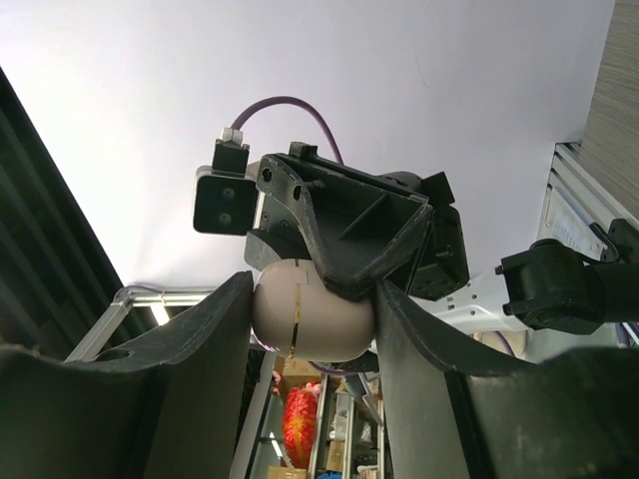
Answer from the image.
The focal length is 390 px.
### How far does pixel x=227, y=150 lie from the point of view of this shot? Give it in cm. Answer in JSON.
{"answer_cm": 25.7}

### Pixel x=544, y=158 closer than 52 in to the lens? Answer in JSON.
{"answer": true}

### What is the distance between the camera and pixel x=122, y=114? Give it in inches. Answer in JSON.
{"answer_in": 26.4}

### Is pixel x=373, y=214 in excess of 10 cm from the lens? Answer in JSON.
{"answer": true}

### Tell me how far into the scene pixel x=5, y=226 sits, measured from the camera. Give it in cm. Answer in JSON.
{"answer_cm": 214.8}

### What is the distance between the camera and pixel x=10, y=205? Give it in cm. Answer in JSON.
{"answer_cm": 217.7}

